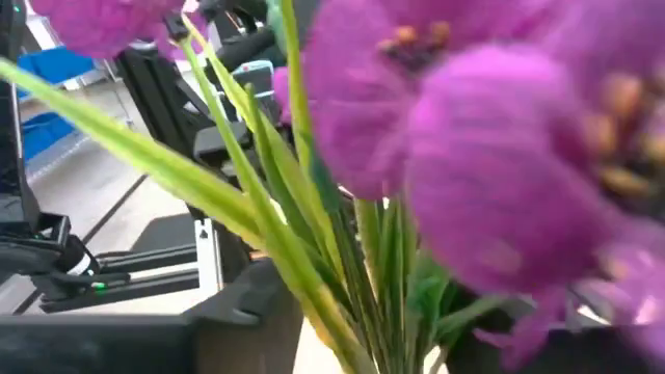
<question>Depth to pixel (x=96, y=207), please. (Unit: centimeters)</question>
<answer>approximately 262 cm</answer>
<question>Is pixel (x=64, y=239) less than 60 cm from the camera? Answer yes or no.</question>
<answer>yes</answer>
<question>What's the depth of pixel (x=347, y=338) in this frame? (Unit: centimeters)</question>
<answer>approximately 7 cm</answer>
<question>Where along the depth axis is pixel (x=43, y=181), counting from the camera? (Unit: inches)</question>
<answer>approximately 127 in</answer>
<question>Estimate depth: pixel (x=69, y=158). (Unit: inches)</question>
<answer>approximately 142 in</answer>
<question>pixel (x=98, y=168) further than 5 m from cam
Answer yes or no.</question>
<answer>no</answer>
